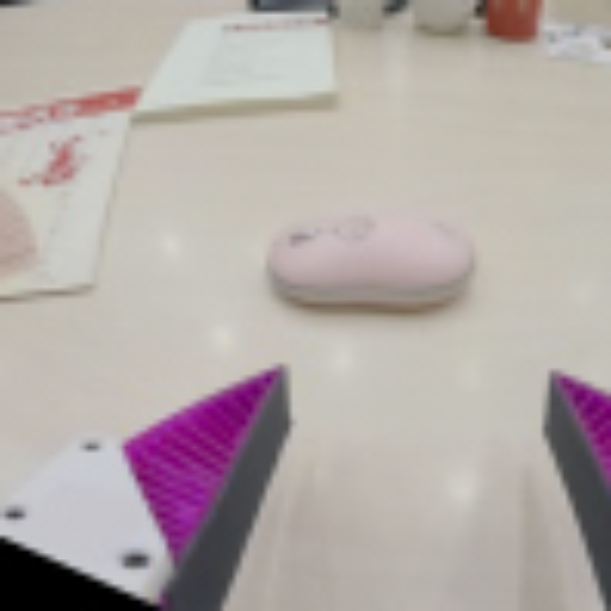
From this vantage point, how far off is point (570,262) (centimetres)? About 27.7 cm from the camera.
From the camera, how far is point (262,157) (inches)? It's 15.0 in away.
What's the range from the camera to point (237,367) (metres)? The depth is 0.256 m.
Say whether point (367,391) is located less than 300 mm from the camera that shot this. Yep.
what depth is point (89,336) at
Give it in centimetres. Roughly 27.5 cm from the viewpoint.
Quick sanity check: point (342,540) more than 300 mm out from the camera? Nope.
